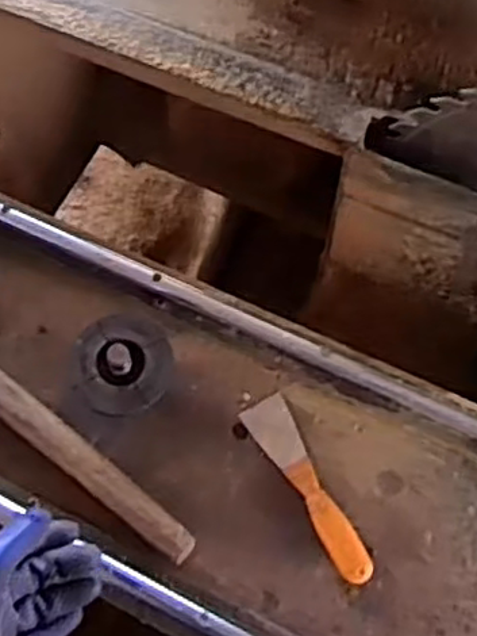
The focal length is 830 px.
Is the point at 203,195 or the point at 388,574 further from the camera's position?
the point at 203,195

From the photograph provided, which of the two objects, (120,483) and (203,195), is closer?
(120,483)

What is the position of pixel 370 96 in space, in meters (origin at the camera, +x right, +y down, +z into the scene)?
(0.142, -0.237, 0.877)

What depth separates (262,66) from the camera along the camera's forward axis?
0.893m

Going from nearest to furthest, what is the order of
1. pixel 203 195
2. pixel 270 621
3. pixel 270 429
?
pixel 270 621 < pixel 270 429 < pixel 203 195

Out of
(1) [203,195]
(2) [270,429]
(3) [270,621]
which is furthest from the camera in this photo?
(1) [203,195]

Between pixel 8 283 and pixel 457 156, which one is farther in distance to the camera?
pixel 8 283

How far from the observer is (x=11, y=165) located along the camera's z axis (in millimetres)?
1270

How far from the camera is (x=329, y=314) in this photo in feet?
4.159

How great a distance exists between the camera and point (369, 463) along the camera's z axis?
0.875 metres

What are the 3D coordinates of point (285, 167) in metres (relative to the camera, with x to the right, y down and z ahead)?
(0.069, -0.222, 1.207)

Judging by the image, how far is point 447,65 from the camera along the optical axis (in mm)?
900

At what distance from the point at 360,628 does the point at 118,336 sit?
35.9cm

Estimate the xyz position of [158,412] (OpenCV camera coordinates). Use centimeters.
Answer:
(-8.4, 9.7, 88.5)

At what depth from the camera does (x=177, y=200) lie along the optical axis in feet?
5.646

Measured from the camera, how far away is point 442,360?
124.1cm

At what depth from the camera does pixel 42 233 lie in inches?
37.28

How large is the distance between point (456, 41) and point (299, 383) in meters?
0.407

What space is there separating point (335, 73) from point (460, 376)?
1.765 feet

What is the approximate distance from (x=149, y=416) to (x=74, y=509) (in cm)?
11.7

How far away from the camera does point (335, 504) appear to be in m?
0.845

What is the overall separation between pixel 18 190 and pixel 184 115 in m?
0.299

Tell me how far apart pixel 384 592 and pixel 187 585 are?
186 millimetres
